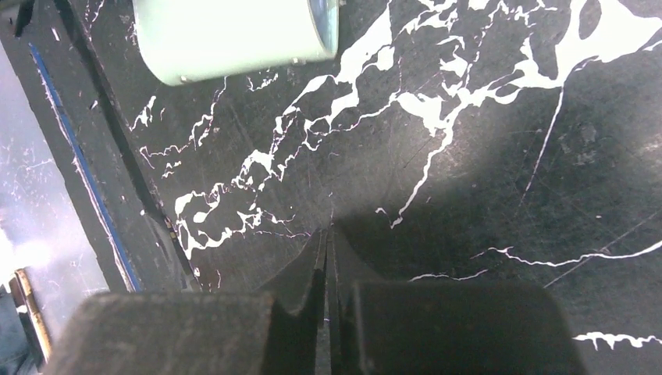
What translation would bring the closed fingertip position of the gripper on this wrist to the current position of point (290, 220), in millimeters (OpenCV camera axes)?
(-12, -3, 19)

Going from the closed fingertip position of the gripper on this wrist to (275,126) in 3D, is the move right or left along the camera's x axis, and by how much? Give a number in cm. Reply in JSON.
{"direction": "left", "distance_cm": 1.8}

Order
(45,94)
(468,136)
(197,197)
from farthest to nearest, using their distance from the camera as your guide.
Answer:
(45,94) > (197,197) > (468,136)

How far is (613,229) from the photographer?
9.6 cm

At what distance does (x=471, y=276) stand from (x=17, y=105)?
1.558 ft

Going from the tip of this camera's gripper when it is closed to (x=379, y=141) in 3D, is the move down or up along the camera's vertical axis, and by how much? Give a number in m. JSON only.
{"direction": "up", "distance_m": 0.037}

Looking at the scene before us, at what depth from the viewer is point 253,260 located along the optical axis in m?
0.192

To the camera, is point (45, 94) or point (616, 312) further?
point (45, 94)

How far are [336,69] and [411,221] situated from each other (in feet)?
0.220

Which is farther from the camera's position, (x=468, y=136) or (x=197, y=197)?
(x=197, y=197)

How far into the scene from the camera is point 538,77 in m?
0.098

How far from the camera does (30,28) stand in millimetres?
301

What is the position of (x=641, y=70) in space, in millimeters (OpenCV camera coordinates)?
(79, -31, 86)

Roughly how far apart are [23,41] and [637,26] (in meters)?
0.443

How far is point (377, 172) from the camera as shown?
13.5 cm

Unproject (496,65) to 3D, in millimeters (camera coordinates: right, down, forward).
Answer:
(51, -39, 104)

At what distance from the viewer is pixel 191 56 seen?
142 millimetres

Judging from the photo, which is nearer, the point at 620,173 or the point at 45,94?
the point at 620,173

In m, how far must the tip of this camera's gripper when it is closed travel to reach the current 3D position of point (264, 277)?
0.059

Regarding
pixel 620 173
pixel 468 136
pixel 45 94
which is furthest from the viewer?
pixel 45 94

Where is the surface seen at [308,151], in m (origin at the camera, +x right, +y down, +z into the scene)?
(-0.010, -0.018, 0.152)

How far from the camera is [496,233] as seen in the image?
11.4cm

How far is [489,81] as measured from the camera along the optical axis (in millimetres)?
106

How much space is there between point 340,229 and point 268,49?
8.0 centimetres

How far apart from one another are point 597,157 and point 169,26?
0.158m

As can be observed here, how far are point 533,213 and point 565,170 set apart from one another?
0.016 metres

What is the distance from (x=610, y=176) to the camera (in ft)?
0.307
